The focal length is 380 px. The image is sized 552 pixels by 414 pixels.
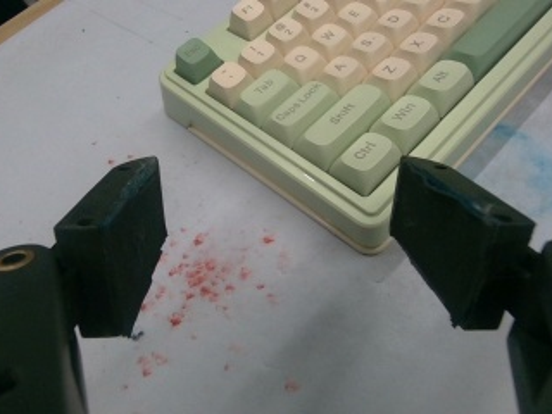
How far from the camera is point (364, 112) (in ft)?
0.484

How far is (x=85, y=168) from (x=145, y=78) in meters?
0.076

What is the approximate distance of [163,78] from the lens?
0.630ft

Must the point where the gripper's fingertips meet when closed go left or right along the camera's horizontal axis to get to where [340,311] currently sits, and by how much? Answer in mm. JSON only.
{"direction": "right", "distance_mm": 24}

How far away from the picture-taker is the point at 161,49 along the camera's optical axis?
261mm

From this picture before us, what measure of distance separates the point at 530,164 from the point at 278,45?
120 millimetres

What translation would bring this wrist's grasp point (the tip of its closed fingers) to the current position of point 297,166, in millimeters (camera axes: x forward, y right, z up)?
(42, 9, 12)

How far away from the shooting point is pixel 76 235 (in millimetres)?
72

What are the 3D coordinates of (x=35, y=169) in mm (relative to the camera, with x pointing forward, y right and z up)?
(219, -146, 22)

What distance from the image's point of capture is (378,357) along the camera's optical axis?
5.02 inches

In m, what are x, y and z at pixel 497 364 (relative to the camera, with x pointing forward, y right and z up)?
(0.120, 0.069, -0.050)

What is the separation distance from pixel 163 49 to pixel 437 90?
0.638 ft

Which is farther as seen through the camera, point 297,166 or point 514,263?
point 297,166

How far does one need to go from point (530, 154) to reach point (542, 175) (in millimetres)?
10

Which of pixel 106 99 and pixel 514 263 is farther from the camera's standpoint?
pixel 106 99

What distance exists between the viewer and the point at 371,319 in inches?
5.31

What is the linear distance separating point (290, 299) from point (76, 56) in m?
0.262

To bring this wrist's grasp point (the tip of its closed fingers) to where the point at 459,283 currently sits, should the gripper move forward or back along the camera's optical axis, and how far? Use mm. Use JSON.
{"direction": "back", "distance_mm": 22}

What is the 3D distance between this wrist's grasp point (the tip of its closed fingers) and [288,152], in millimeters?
48

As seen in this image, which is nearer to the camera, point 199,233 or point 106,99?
point 199,233

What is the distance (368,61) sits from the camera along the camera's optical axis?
165 mm

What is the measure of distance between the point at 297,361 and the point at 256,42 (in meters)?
0.142

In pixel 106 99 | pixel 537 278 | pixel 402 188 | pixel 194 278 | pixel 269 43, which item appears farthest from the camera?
pixel 106 99

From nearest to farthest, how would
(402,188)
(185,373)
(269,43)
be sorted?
(402,188) → (185,373) → (269,43)

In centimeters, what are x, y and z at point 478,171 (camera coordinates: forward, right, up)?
(15.7, 8.3, 1.5)

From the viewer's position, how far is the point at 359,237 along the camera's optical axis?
0.461ft

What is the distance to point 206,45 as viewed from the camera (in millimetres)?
182
